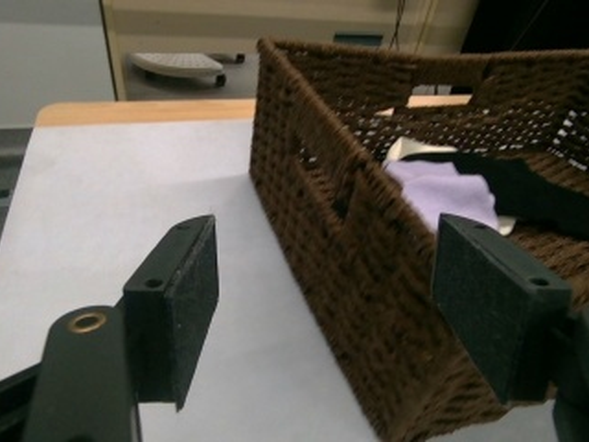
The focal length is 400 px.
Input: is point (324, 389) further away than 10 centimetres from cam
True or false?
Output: True.
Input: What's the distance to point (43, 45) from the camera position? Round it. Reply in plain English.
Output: The camera is 123 centimetres from point (43, 45).
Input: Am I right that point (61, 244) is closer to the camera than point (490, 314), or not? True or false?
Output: False.
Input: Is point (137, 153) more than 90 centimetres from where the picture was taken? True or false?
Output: False.
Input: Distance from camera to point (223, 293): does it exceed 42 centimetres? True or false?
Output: False.
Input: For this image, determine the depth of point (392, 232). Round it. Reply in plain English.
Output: Around 17 centimetres.
